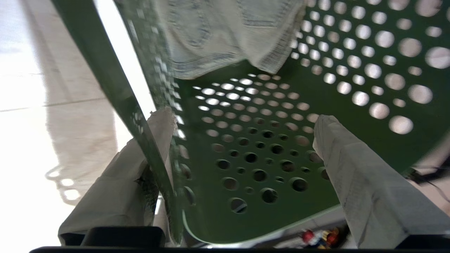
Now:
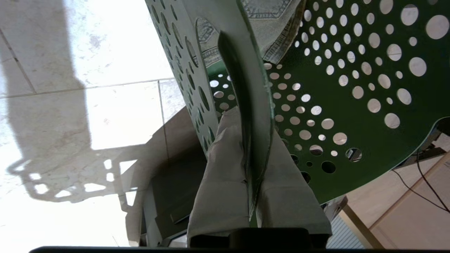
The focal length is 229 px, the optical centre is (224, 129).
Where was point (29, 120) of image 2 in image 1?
[64, 127]
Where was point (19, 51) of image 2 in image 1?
[59, 62]
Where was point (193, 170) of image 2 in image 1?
hidden
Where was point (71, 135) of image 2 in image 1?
[101, 142]
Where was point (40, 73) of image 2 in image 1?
[76, 82]
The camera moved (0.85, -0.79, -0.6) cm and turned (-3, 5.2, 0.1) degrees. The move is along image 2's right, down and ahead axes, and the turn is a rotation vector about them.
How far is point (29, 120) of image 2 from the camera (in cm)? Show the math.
Match in image 1: (64, 127)
Lens distortion: small
With the camera's turn undone = (64, 127) rotated by (3, -5.2, -0.1) degrees = (31, 115)
Parallax in y = 115 - 120 = -5 px, too small to triangulate
Estimated depth: about 40.5 cm
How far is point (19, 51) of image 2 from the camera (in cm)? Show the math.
Match in image 1: (59, 62)
Lens distortion: small
With the camera's turn undone = (59, 62) rotated by (3, -5.2, -0.1) degrees = (22, 43)
Parallax in y = 43 - 51 = -8 px, too small to triangulate
Estimated depth: about 33.8 cm
